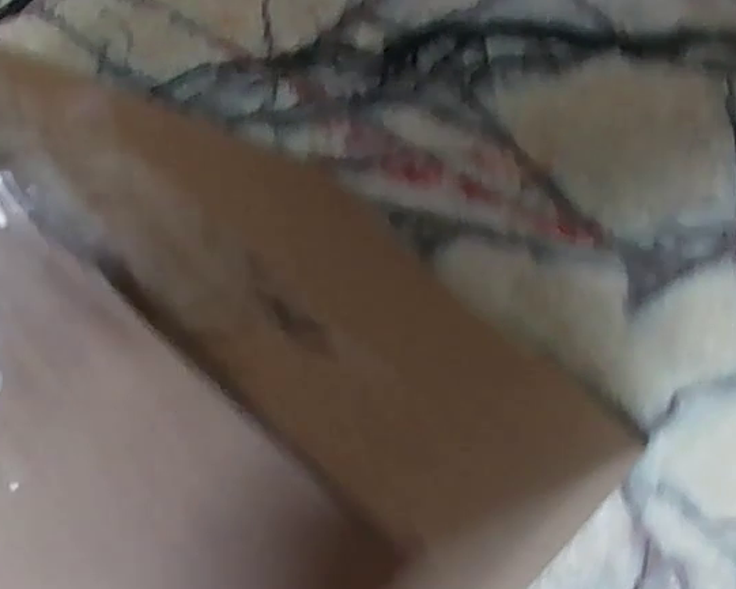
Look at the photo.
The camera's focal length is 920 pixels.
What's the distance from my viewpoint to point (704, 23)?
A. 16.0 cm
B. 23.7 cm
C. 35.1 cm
B
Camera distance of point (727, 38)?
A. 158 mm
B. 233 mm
B
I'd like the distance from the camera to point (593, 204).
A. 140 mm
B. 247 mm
B
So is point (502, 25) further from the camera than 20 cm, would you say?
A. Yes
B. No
A
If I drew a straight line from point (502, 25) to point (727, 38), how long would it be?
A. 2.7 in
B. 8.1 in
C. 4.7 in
A
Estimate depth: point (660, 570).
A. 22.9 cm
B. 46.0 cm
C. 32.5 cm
A
